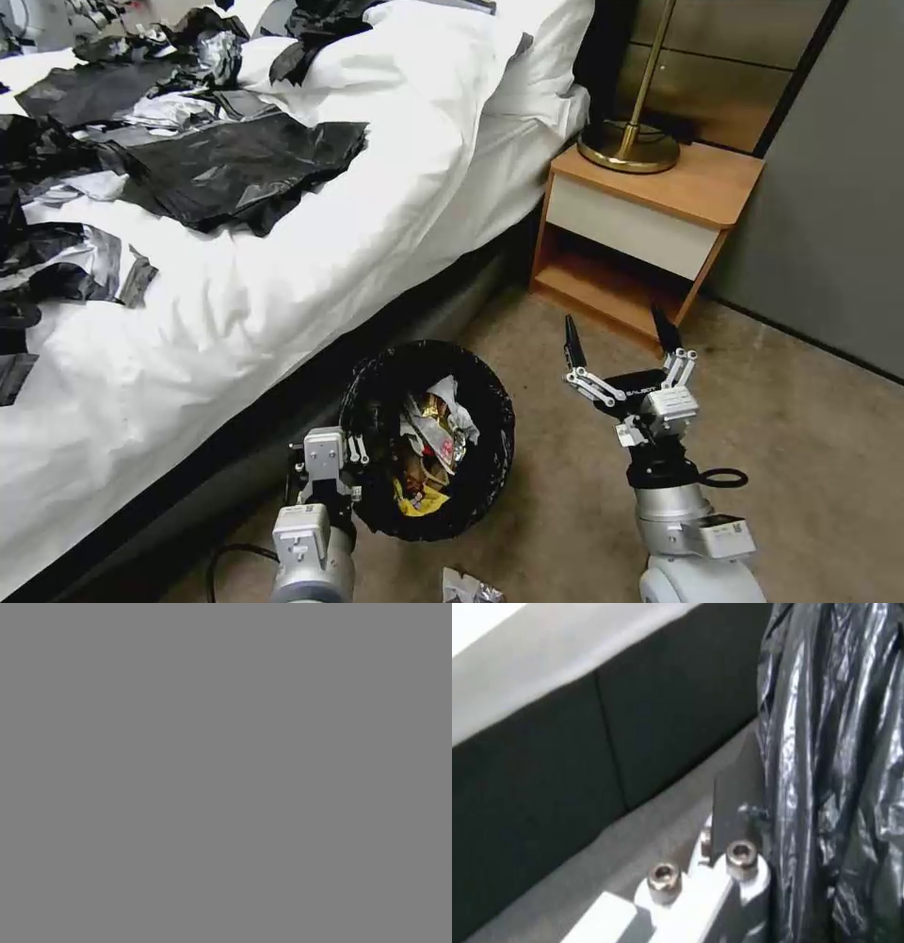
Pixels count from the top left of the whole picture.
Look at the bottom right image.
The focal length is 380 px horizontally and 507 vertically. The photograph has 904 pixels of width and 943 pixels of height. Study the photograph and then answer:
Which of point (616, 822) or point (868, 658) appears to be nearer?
point (868, 658)

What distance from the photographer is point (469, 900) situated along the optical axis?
0.896 feet

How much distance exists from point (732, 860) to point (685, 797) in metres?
0.254

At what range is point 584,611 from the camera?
0.209 m

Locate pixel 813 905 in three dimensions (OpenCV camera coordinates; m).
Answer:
(0.032, 0.024, 0.087)

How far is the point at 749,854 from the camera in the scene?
9.5 cm

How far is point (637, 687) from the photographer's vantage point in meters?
0.280

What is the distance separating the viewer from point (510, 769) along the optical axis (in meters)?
0.250

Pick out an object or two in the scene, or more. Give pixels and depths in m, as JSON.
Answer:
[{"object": "black liner", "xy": [834, 714], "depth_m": 0.091}]

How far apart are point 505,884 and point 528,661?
139 millimetres

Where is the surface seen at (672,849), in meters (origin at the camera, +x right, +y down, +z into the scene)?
(-0.003, 0.049, 0.328)

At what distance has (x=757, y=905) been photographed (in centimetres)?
9.2

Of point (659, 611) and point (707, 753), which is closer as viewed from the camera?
point (659, 611)

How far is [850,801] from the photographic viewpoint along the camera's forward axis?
0.283ft

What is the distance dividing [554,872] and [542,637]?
15.8 centimetres

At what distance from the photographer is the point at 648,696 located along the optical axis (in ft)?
0.951

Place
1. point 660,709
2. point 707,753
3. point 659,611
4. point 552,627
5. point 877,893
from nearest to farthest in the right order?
1. point 877,893
2. point 552,627
3. point 659,611
4. point 660,709
5. point 707,753

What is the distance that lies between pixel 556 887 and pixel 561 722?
0.107m
